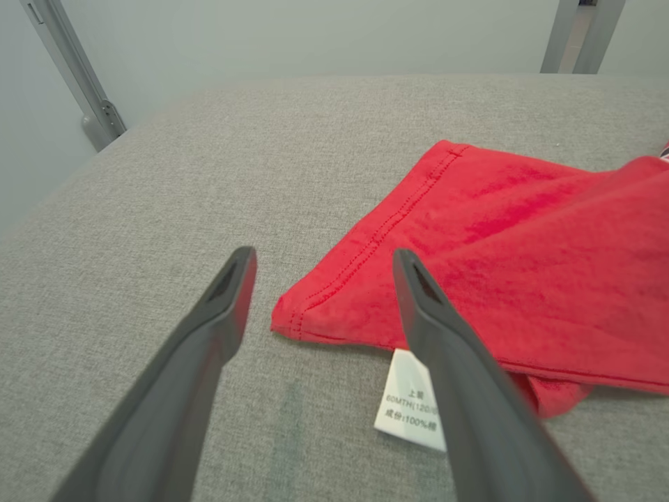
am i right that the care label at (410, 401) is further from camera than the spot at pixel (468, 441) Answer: yes
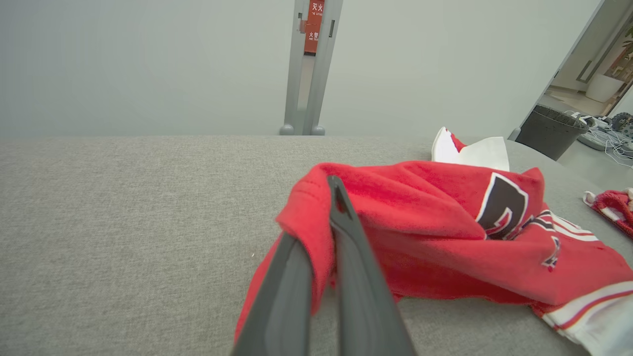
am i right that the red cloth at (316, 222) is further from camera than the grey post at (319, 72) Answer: no
